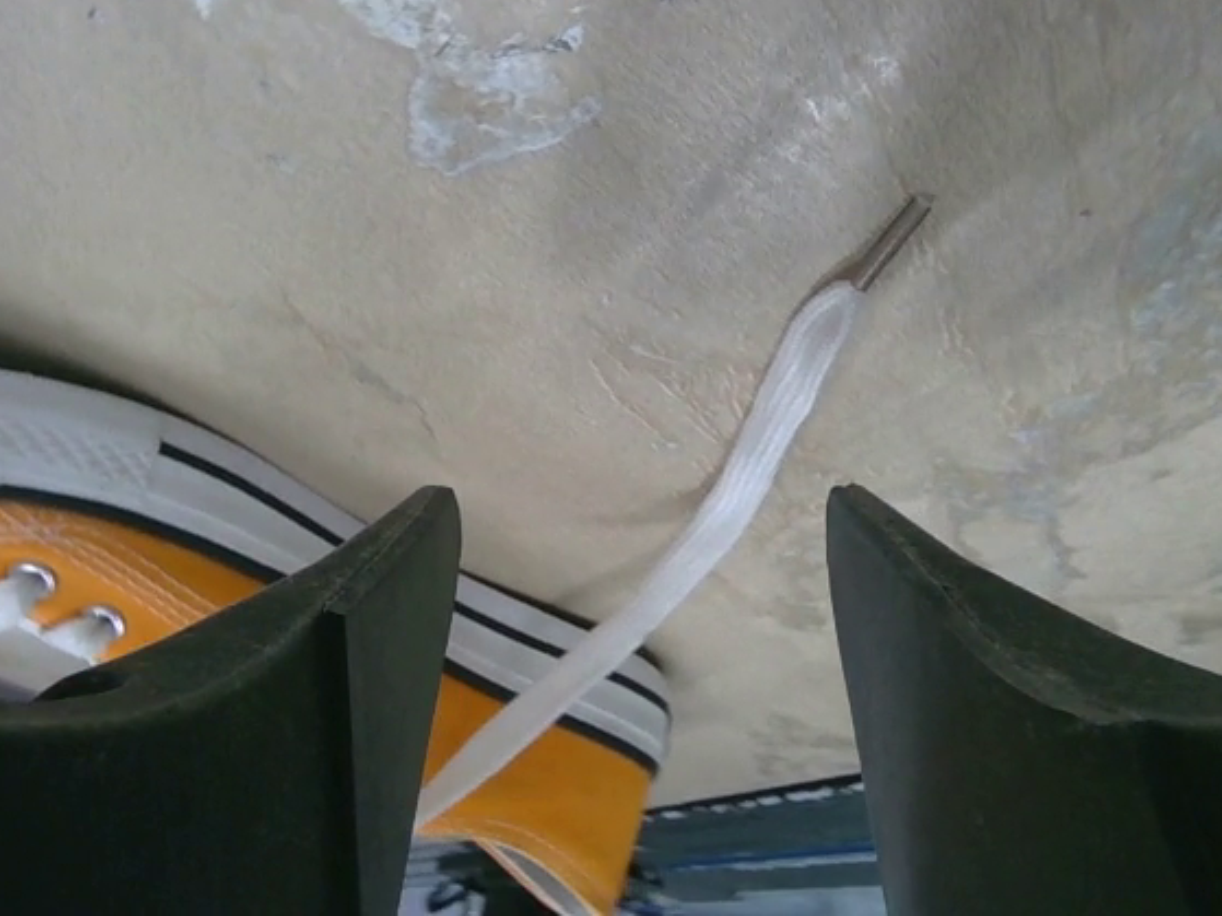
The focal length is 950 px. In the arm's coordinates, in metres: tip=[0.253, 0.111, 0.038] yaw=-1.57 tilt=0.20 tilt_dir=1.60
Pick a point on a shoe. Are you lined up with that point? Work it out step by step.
Shoe: at (5, 484)
Spot straight below the gripper: (681, 339)
Error right in the image ≈ -0.138 m
Error up in the image ≈ -0.040 m
Image right, in the arm's axes = (cos(yaw), sin(yaw)) = (cos(-1.57), sin(-1.57)) = (0.001, -1.000)
Image up, in the arm's axes = (-sin(yaw), cos(yaw)) = (1.000, 0.001)
Move = error right · image right + error up · image up = -0.138 · (0.001, -1.000) + (-0.040) · (1.000, 0.001) = (-0.040, 0.138) m
New position = tip + move = (0.253, 0.111) + (-0.040, 0.138) = (0.213, 0.249) m
Length of the move = √((-0.040)² + 0.138²) = 0.144 m
Lined up (within 0.02 m)? 0.144 ≥ 0.02, so no
